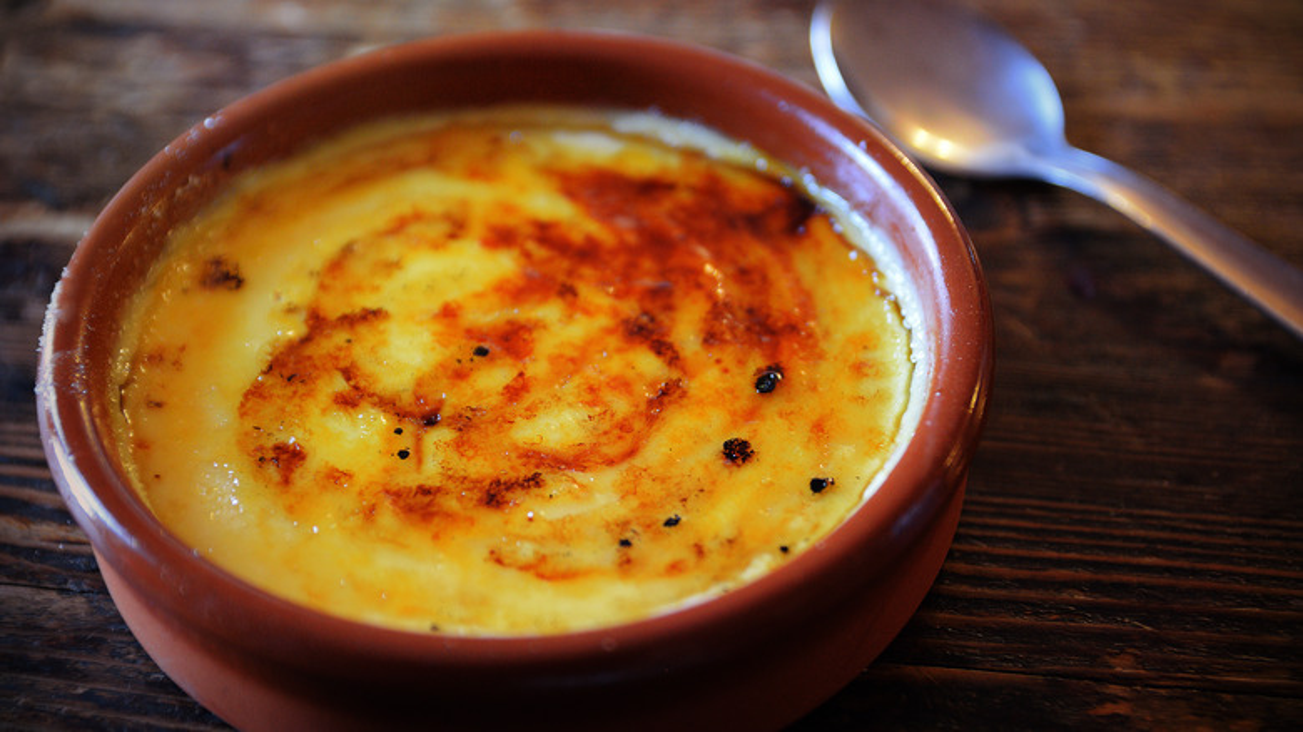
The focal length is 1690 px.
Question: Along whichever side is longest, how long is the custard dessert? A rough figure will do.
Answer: The true length of the custard dessert, not its pixel size, is 4 inches.

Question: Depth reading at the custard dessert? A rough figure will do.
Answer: The photo places the custard dessert at a depth of 9 inches.

